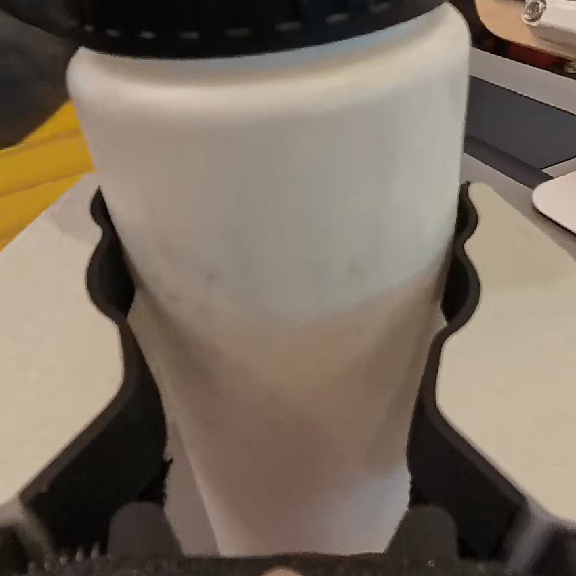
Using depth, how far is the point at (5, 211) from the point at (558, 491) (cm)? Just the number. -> 30.3
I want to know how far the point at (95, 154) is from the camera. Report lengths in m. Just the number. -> 0.089
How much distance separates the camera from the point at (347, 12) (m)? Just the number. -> 0.065
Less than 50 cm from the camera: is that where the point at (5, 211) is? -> Yes
